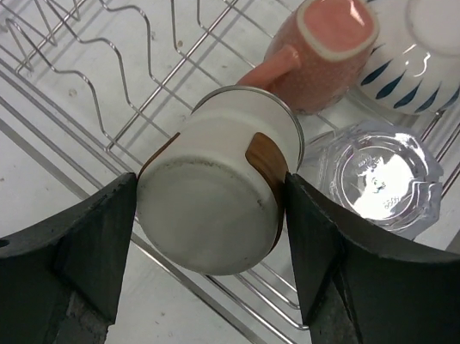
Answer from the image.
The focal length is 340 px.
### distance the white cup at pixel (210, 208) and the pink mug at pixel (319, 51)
10.7 centimeters

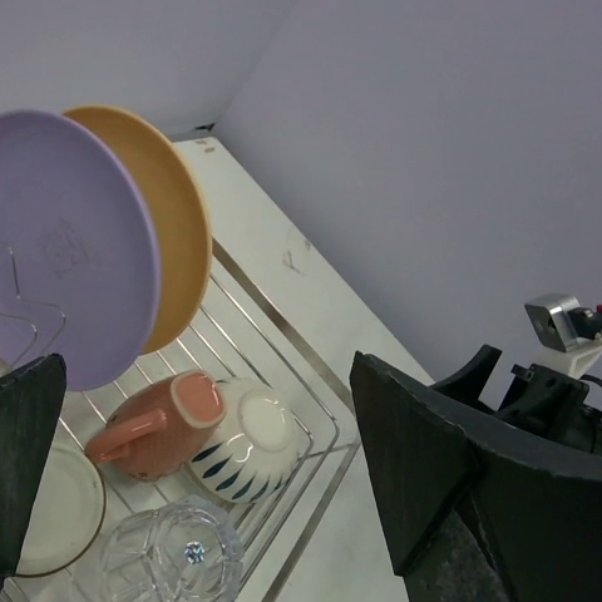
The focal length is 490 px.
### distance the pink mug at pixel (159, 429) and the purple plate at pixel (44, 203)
18.1 centimeters

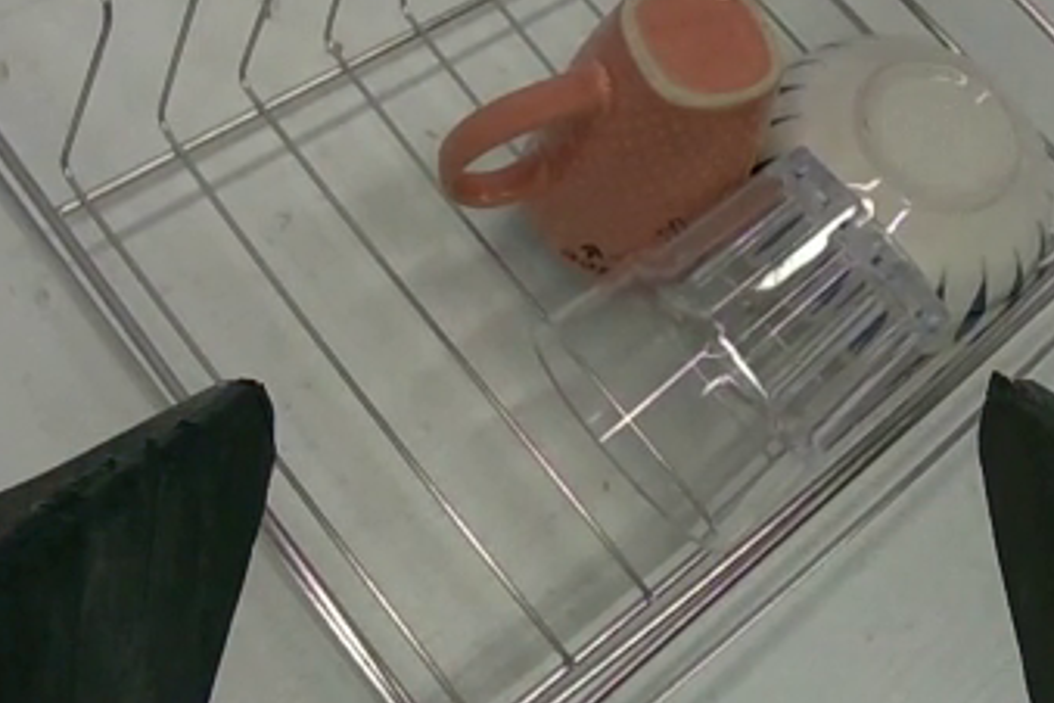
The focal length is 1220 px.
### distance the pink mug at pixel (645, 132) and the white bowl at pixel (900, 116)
9.7 centimeters

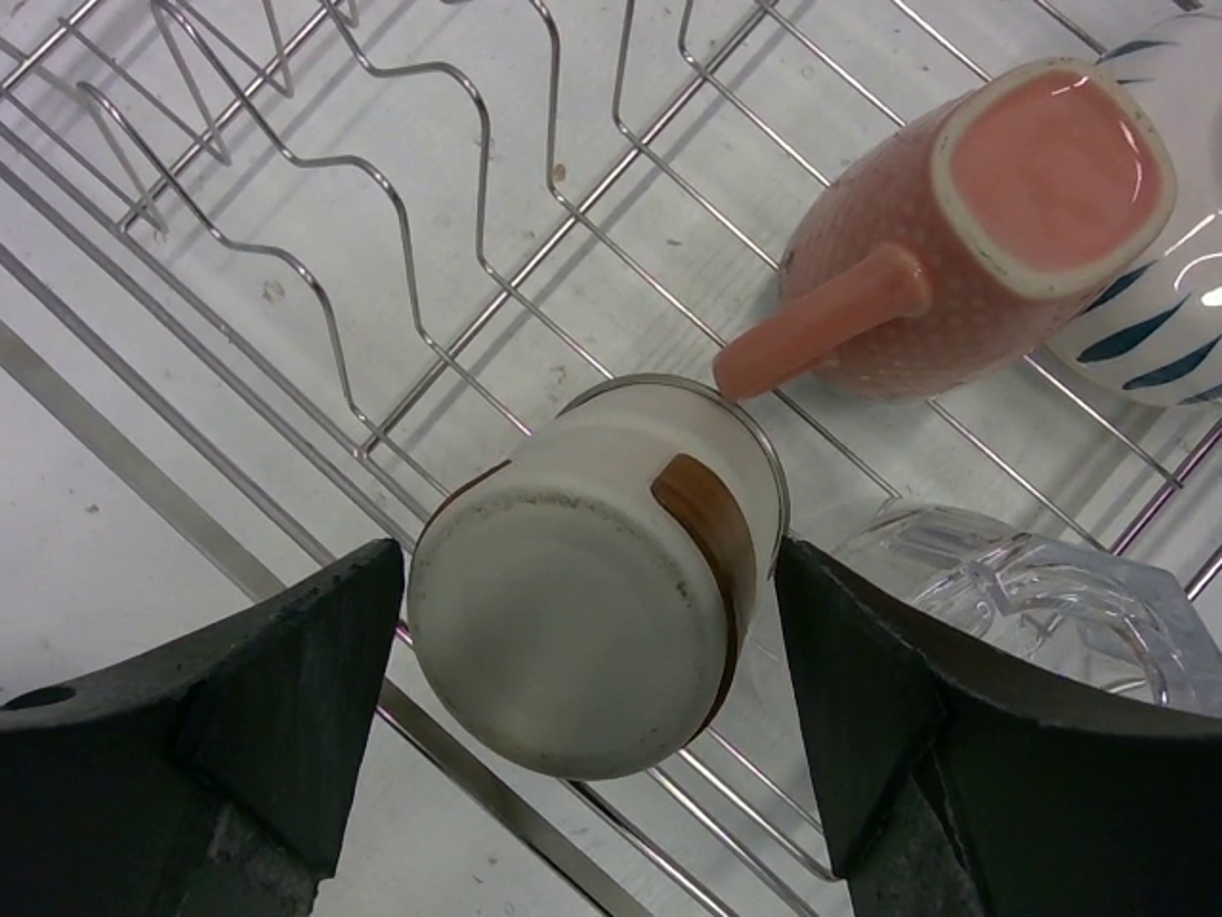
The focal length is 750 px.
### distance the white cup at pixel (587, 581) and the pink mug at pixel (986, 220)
10.0 centimeters

